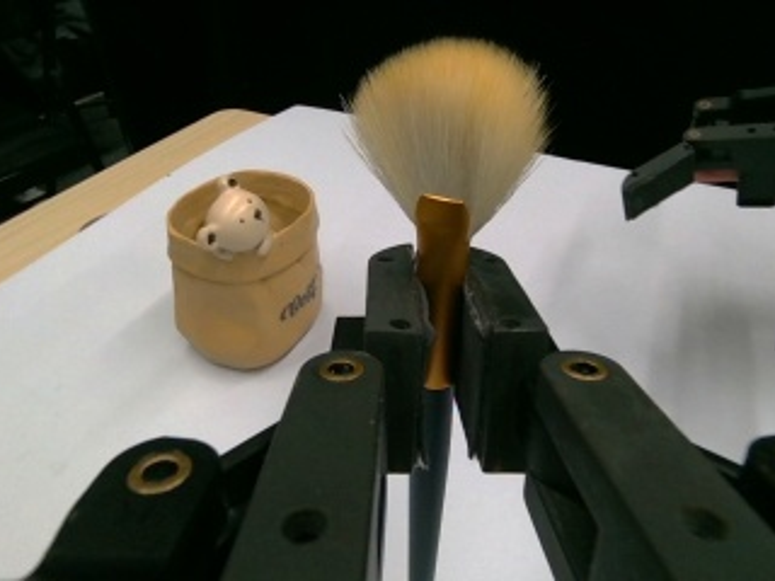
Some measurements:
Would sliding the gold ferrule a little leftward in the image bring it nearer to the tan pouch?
Yes.
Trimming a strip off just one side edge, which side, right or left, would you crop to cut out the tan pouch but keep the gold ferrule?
Left.
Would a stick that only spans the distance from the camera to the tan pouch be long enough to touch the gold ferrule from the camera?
Yes.
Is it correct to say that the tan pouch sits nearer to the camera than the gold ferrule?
No.
